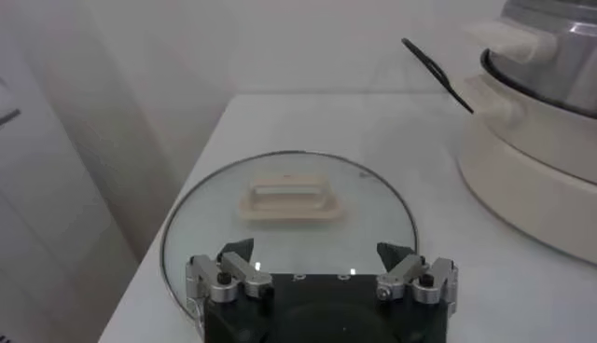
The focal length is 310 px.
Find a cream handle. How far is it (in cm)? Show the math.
Pixel: (291, 202)
Endpoints: (241, 198), (337, 197)
Apparent span = √((337 - 241)² + (198 - 197)²) = 96 px
Physical span ≈ 10.5 cm
Depth = focal length · physical span / apparent span = 310 · 10.5 / 96 = 33.9 cm
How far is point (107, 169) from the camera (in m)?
0.744
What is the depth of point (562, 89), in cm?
26.1
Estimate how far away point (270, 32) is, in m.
0.564
